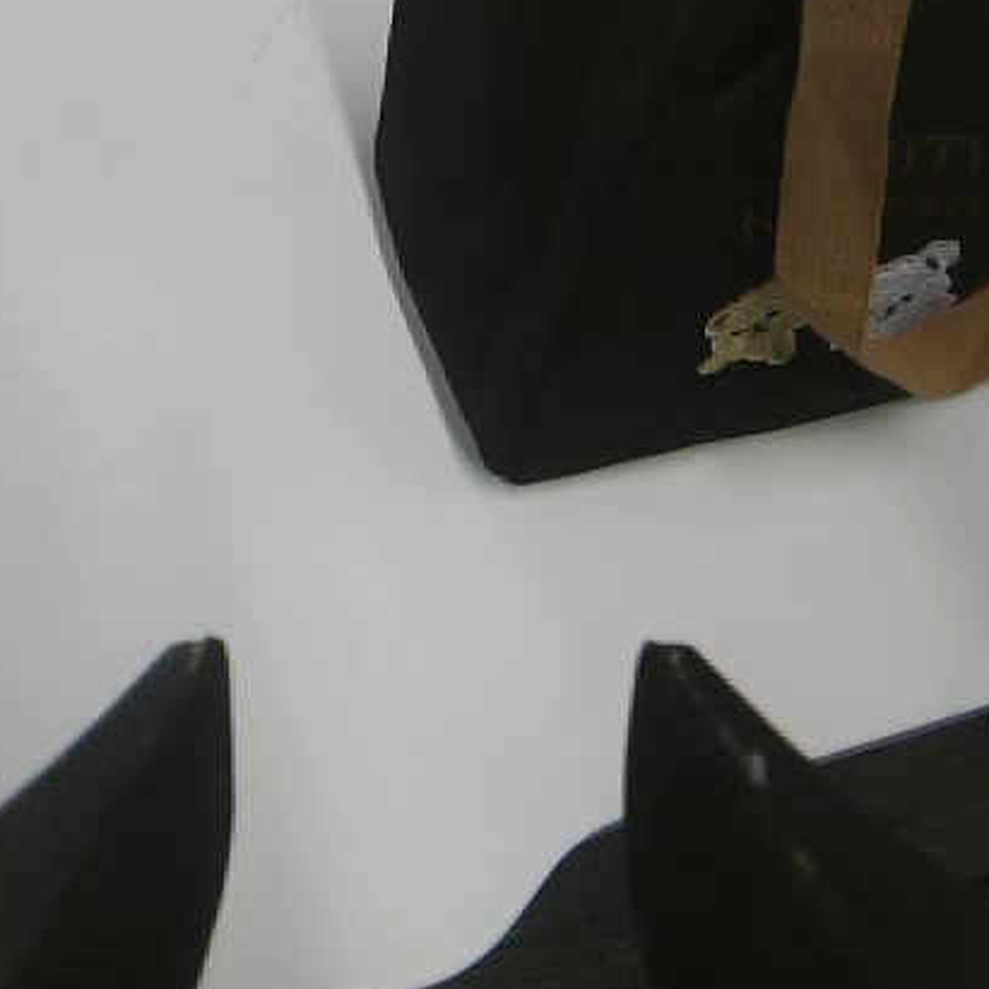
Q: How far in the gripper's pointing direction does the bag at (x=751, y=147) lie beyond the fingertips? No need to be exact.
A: about 7 in
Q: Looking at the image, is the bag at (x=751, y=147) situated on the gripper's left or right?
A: right
